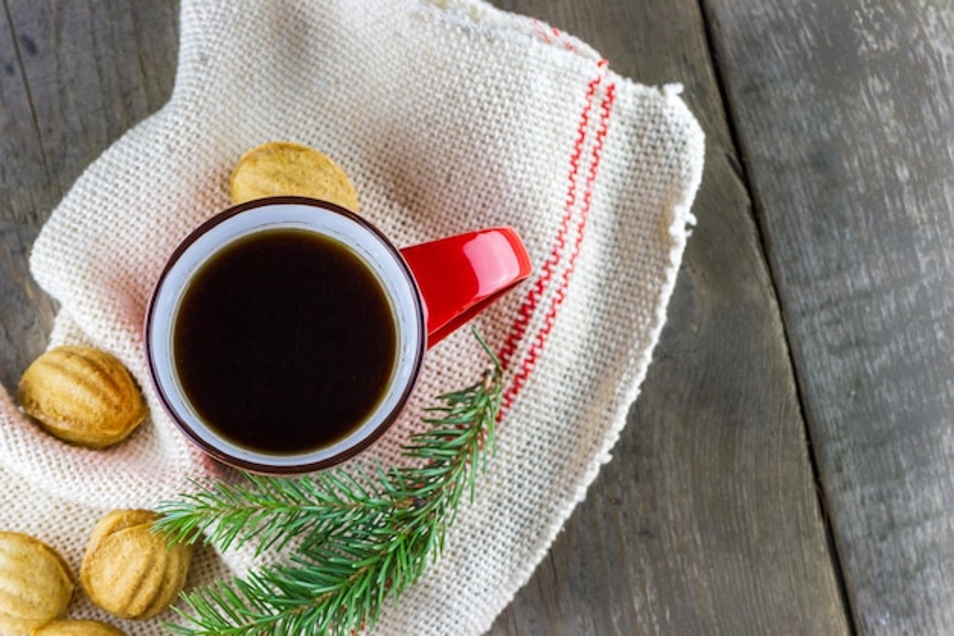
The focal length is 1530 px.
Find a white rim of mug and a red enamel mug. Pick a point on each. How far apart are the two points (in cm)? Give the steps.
White rim of mug: at (267, 221), depth ≈ 46.6 cm
Red enamel mug: at (307, 328), depth ≈ 46.7 cm
Difference in the image plane ≈ 3.5 cm
Depth difference = 46.7 - 46.6 = 0.1 cm
Distance = √(difference in the image plane² + depth difference²) = √(3.5² + 0.1²) = 3.5 cm
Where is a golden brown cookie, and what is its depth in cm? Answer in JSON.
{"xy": [83, 397], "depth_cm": 50.2}
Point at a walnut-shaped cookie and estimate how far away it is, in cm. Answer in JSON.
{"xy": [133, 566], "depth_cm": 50.0}
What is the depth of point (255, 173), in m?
0.50
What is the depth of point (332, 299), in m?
0.47
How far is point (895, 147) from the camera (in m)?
0.57
